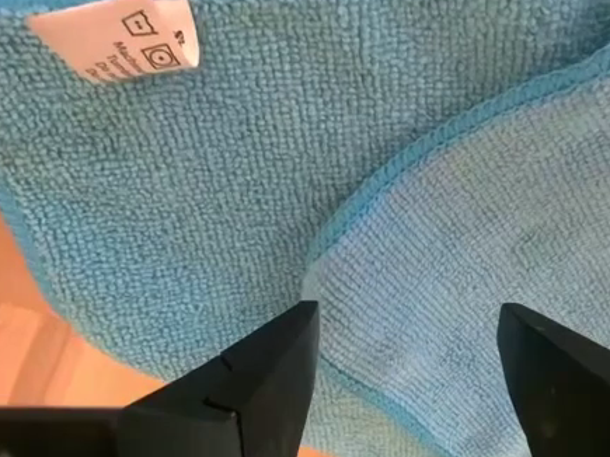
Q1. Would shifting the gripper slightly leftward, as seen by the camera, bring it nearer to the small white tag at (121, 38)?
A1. yes

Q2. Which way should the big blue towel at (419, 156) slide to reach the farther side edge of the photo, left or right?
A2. left

